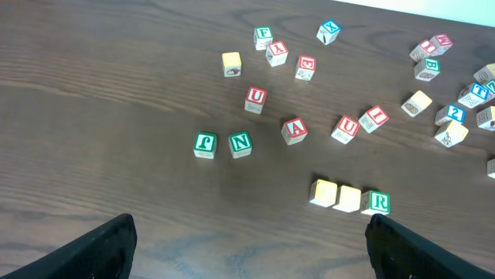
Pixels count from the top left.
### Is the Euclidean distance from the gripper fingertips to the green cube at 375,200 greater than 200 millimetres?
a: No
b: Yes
b

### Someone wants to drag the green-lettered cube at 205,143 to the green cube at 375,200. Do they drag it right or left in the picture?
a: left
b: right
b

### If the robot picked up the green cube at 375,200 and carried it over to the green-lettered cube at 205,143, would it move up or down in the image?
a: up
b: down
a

